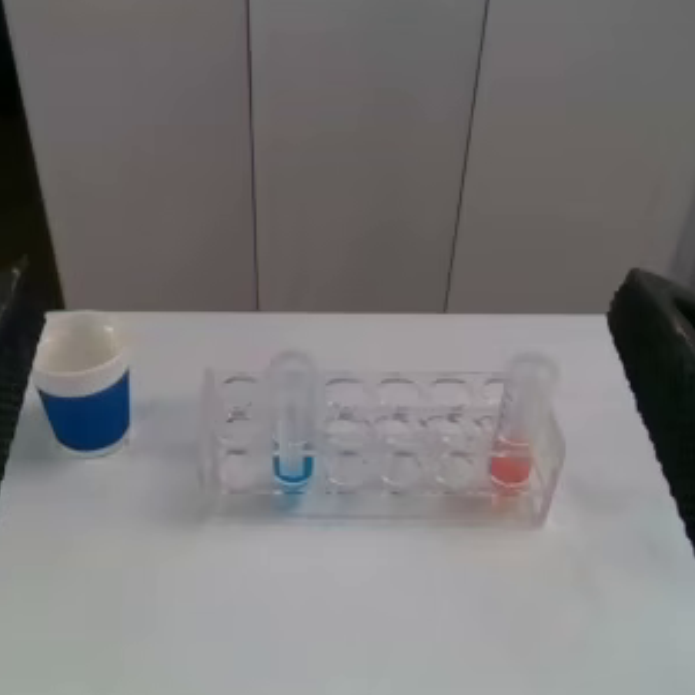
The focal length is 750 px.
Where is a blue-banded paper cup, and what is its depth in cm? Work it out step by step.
Pixel: (81, 375)
Endpoints: (80, 312), (80, 453)
Span in pixels = 453 - 312 = 141 px
True span ≈ 10.5 cm
Depth = focal length × true span / span in pixels = 750 × 10.5 / 141 = 55.9 cm
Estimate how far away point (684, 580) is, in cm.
46.3
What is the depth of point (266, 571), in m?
0.48
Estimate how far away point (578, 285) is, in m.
1.33
